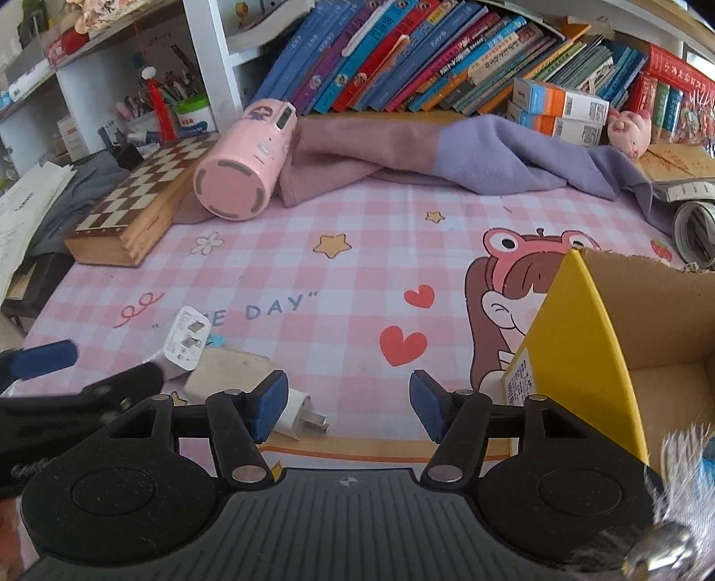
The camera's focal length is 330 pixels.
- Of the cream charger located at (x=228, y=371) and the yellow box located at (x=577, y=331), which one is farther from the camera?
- The more distant is the cream charger.
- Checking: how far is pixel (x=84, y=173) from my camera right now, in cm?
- Approximately 38.3 centimetres.
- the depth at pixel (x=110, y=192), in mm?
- Roughly 387 millimetres from the viewpoint.
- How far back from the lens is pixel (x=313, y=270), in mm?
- I'd estimate 295 millimetres.
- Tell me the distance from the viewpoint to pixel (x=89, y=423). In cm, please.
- 8.9 centimetres or so.
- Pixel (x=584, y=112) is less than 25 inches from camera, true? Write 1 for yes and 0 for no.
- 1
